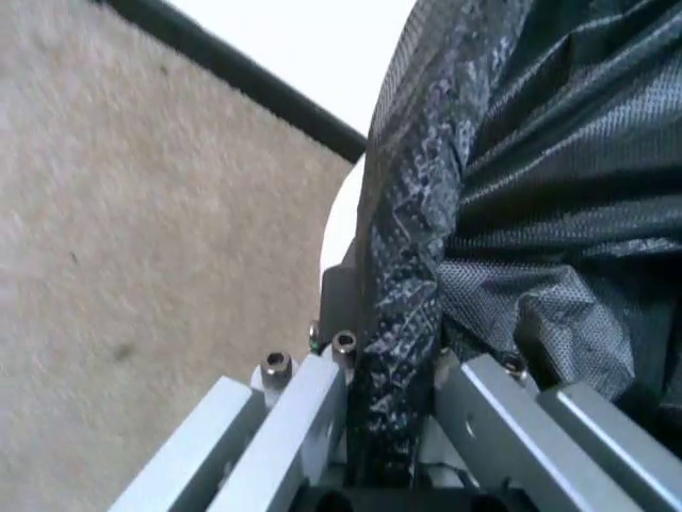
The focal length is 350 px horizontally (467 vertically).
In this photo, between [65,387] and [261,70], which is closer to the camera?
[65,387]

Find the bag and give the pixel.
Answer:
(512, 192)

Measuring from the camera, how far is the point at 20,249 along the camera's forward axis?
340 millimetres

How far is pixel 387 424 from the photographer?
85 millimetres

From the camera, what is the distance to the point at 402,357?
3.32 inches

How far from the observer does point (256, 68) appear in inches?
19.45

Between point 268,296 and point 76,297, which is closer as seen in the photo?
point 76,297

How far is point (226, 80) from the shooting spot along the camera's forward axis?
1.664 feet

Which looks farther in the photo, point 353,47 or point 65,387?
point 353,47

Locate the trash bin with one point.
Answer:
(341, 219)

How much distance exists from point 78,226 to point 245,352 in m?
0.21

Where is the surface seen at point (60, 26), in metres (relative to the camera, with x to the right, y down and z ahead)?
(-0.332, -0.204, 0.404)

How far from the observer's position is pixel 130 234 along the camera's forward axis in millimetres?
399

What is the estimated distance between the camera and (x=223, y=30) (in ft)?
1.49

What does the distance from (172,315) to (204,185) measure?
0.455ft

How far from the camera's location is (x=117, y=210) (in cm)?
39.7

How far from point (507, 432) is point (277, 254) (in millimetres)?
452

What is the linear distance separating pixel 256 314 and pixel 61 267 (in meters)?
0.21

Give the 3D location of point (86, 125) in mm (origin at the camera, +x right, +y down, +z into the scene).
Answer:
(-297, -115, 399)
